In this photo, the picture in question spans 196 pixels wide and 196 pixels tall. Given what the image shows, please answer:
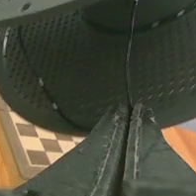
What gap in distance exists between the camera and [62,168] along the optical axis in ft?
0.305

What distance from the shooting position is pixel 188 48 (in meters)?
0.175

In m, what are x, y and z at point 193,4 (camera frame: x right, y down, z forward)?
(0.044, -0.043, 0.189)

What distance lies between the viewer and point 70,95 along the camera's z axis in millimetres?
193

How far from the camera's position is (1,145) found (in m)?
0.628

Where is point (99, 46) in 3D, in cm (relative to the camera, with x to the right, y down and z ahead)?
(0.1, -2.5, 20.1)

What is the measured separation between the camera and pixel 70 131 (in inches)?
7.06

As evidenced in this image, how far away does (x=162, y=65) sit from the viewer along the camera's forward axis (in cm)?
17.6

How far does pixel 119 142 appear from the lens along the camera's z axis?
109mm

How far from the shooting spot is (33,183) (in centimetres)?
8.6

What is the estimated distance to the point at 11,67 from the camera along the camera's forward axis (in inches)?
8.89

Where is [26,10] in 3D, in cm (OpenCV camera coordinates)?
(-2.1, -2.7, 13.0)
